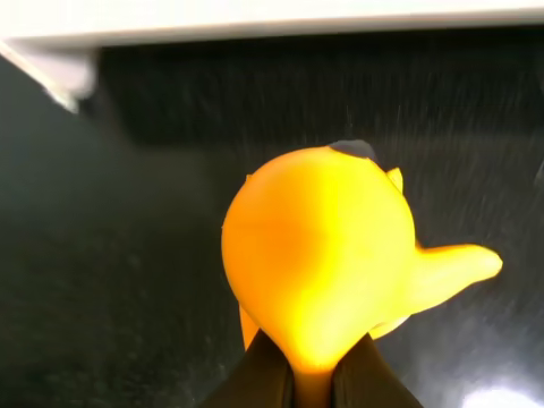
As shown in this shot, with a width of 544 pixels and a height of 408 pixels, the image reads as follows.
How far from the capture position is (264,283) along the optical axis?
77 millimetres

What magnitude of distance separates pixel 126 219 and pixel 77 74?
0.132m

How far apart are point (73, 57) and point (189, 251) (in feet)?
0.603

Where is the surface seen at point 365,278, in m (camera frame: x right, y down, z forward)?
(0.020, 0.016, 0.076)

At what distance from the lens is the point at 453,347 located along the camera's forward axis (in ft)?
0.723

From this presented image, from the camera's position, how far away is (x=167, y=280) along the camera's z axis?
0.877ft

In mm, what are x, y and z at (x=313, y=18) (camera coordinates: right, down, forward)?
(22, -99, 196)

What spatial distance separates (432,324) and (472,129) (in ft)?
0.464

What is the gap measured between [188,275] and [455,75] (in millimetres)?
249

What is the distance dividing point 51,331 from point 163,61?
0.751 feet

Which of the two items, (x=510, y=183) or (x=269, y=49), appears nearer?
(x=510, y=183)

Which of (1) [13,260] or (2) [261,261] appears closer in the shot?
(2) [261,261]

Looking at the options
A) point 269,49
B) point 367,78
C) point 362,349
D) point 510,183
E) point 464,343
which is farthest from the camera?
point 269,49

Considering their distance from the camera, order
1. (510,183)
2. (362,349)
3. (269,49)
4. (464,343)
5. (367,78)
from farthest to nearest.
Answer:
(269,49), (367,78), (510,183), (464,343), (362,349)

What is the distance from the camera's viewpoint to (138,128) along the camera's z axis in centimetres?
30.8

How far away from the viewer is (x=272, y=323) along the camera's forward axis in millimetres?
74

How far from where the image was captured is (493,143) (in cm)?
25.3

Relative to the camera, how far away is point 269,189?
0.083 m

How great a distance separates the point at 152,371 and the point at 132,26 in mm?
220

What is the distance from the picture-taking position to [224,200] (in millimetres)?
277

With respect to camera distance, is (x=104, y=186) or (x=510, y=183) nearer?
(x=510, y=183)

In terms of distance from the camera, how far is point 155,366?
0.821ft

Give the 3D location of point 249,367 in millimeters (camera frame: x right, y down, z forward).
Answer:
(-4, 30, 68)
